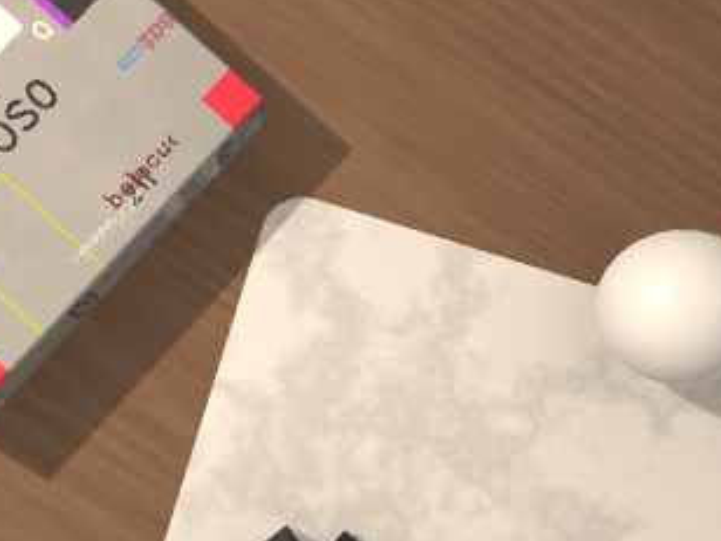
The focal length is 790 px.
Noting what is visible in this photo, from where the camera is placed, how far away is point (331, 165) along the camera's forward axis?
0.227 meters

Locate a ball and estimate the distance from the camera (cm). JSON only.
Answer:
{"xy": [682, 307], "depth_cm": 19.6}

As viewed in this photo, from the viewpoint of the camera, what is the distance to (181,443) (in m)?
0.211

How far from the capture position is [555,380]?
22.8 cm

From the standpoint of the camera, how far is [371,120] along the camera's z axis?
23.0 cm

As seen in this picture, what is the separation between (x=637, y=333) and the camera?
0.202 meters

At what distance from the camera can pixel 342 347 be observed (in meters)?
0.221

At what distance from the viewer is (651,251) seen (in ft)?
0.673

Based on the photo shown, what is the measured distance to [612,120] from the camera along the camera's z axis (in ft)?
0.788
